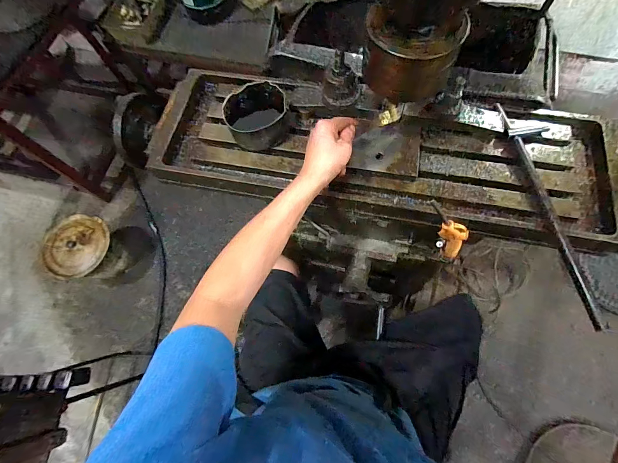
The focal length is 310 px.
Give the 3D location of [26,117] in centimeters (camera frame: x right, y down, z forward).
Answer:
(-163.7, -66.0, 178.1)

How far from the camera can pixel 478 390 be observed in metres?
1.183

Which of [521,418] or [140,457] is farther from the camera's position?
[521,418]

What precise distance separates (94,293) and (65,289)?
16.7 centimetres

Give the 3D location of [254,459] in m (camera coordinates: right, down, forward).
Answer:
(-0.042, 0.175, 0.239)

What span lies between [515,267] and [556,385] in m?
0.479

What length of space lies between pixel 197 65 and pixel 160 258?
0.886 metres

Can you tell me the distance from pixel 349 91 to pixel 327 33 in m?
0.356

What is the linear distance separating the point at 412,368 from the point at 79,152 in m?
2.190

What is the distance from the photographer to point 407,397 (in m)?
0.543

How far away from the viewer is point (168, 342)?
29.6 centimetres

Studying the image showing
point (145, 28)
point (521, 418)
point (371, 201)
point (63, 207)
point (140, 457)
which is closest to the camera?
point (140, 457)

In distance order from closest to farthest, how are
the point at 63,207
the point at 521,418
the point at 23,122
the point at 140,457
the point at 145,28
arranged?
the point at 140,457 < the point at 521,418 < the point at 145,28 < the point at 63,207 < the point at 23,122

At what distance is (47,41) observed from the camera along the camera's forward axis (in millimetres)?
1119

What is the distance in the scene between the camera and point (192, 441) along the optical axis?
21.8 cm

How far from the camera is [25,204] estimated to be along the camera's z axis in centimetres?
161.1

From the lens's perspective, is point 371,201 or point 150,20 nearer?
point 371,201

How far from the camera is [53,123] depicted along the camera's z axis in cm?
175.2

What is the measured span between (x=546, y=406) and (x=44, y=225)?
2.473 meters

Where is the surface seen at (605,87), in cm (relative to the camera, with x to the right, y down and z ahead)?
(152.8, -74.1, 157.7)

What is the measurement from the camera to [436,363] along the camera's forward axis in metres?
0.562

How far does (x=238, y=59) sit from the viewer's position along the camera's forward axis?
1405mm

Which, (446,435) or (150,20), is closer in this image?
(446,435)
